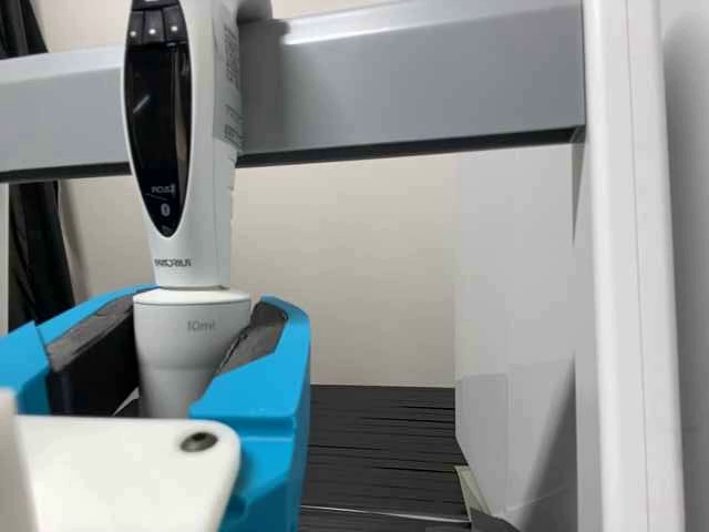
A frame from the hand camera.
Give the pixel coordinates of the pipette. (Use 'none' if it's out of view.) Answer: x=183, y=166
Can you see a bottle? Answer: No
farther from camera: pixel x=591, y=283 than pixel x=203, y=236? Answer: Yes
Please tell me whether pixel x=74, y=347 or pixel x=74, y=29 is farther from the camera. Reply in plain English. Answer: That's pixel x=74, y=29.
